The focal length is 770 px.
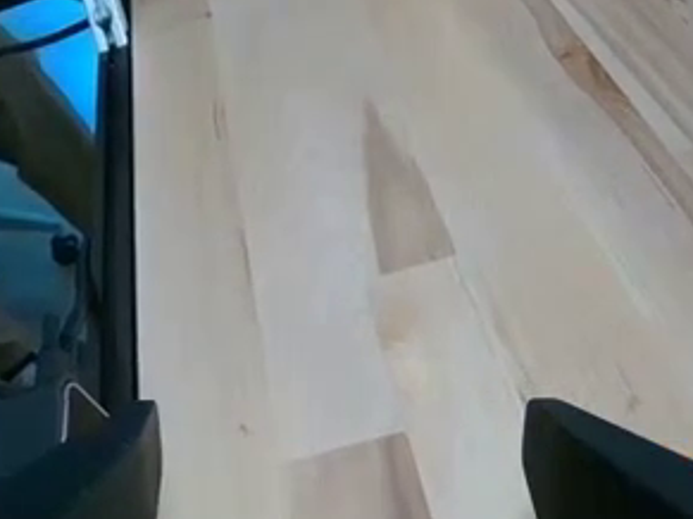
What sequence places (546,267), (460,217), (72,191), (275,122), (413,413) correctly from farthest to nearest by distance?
1. (72,191)
2. (275,122)
3. (460,217)
4. (546,267)
5. (413,413)

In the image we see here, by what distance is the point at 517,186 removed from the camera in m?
0.324

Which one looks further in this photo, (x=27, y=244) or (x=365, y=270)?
(x=27, y=244)

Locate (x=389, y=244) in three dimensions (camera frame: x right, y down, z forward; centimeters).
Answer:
(1.7, -0.6, 31.7)

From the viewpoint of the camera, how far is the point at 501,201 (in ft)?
1.053

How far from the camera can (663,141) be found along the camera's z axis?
32.5 centimetres

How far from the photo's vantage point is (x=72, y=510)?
0.069 meters

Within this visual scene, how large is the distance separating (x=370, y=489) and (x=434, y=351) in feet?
0.186

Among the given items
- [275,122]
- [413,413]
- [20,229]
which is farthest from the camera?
[20,229]

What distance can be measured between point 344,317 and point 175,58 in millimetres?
233

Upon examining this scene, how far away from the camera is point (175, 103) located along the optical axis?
0.422 meters

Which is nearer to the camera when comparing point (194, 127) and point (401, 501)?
point (401, 501)

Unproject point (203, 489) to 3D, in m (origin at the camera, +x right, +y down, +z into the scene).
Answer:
(-0.049, 0.079, 0.258)

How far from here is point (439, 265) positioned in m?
0.304

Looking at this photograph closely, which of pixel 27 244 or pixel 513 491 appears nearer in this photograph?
pixel 513 491

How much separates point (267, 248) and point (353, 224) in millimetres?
38

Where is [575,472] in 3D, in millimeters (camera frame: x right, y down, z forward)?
(27, 25, 92)

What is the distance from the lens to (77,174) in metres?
1.287

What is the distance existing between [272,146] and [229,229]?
0.057 metres

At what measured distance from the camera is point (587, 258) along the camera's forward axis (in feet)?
0.960

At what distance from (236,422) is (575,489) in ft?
0.644

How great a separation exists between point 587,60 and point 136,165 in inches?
8.82

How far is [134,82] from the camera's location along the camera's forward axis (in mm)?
445
